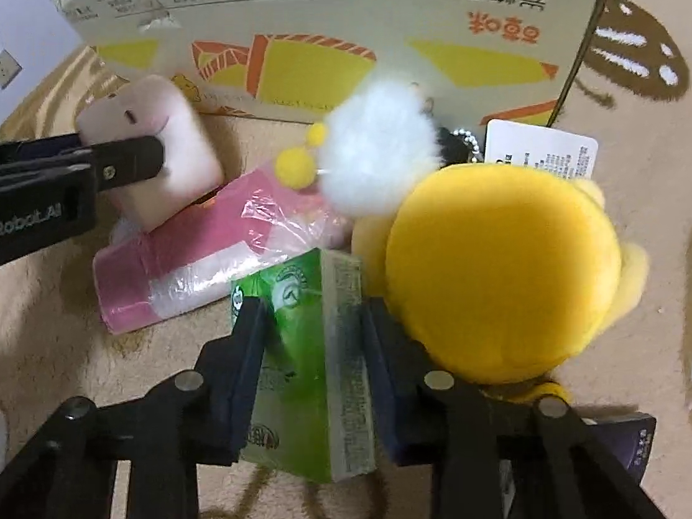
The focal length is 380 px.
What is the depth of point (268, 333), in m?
0.114
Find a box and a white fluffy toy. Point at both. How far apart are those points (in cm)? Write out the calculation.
Box: at (345, 45), depth: about 13.6 cm
White fluffy toy: at (376, 151), depth: about 14.0 cm
Gap across the image: about 4.2 cm
Depth gap = 14.0 - 13.6 = 0.4 cm
Distance = sqrt(gap across the image^2 + depth gap^2) = sqrt(4.2^2 + 0.4^2) = 4.2 cm
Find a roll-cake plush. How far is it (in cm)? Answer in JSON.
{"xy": [170, 144], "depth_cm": 16.0}
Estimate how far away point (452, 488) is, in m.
0.046
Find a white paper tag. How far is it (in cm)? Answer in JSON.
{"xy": [541, 155], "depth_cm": 14.3}
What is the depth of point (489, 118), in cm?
14.8
